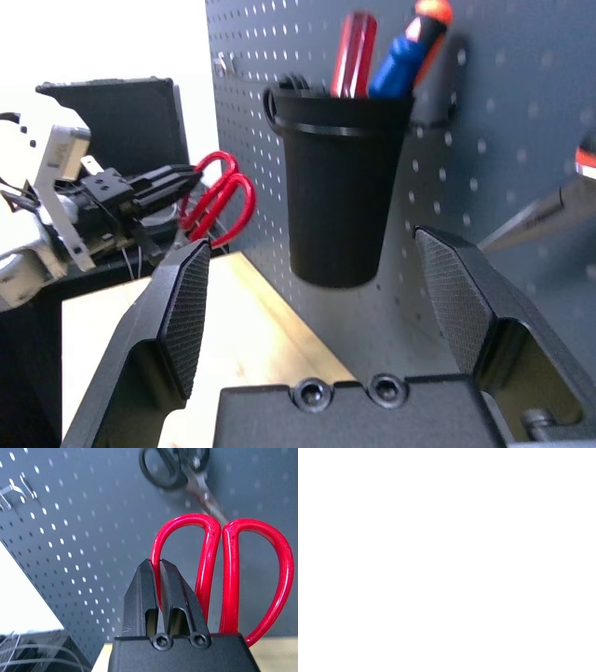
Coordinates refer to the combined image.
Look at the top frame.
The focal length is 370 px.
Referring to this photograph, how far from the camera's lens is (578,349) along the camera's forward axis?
8.51 inches

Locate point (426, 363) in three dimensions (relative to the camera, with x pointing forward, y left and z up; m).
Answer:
(0.328, -0.120, -0.126)

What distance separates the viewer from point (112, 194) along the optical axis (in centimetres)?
29.0

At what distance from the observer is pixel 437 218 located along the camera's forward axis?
281 mm

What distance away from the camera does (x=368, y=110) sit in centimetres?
21.2

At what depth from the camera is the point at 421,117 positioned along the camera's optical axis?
0.900 feet

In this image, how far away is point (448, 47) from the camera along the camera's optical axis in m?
0.24

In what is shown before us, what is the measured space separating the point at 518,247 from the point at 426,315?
0.351 feet

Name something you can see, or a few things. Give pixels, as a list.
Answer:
- cup (338,185)
- blue screwdriver (396,68)

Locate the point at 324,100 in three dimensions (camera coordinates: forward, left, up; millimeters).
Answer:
(212, -18, 71)

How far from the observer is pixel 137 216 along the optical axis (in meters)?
0.30

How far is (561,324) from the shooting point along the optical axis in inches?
8.69
